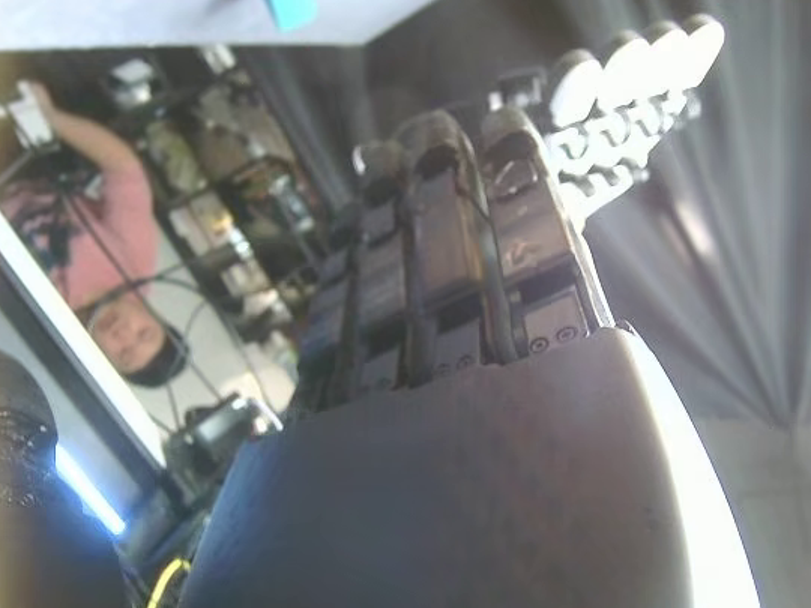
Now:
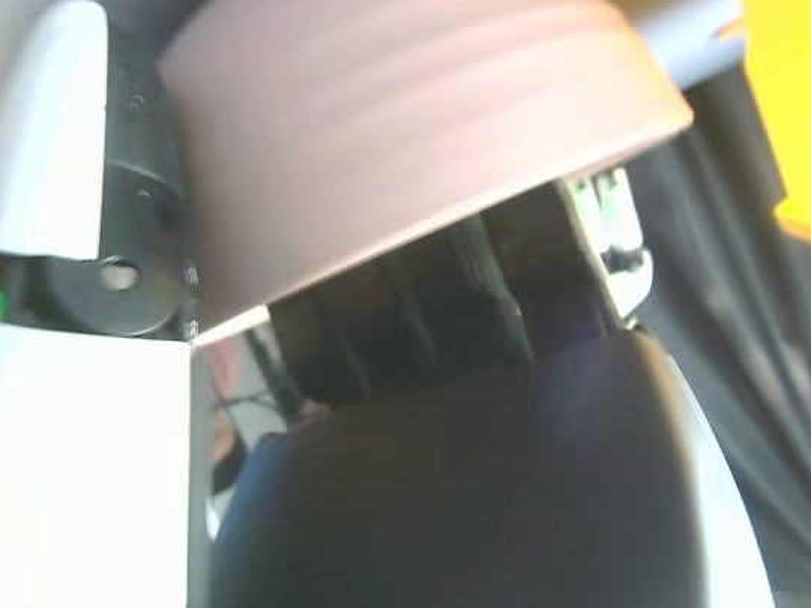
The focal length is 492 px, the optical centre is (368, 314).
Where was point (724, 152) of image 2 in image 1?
out of view
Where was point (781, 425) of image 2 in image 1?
[701, 260]
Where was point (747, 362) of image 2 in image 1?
[673, 199]
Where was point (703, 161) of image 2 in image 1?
out of view
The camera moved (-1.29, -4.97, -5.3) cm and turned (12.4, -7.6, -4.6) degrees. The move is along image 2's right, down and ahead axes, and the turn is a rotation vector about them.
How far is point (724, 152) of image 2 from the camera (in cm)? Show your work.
Match in image 1: out of view, so can't triangulate
Estimated depth ≈ 71.0 cm
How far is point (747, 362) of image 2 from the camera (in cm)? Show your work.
Match in image 1: (673, 199)
Lens distortion: small
With the camera's turn undone = (673, 199) rotated by (-12.4, 7.6, 4.6) degrees = (768, 331)
Disparity in y = 331 - 362 = -31 px
Pixels from centre = 331 - 314 = 17 px
Depth = (focal length × move down - pixels from centre × move ahead) / disparity = (492 × (-4.97) - 17 × (-5.3)) / (-31) = (-2445.24 - (-90.1)) / (-31) = -2355.14 / (-31) = 76.0 cm
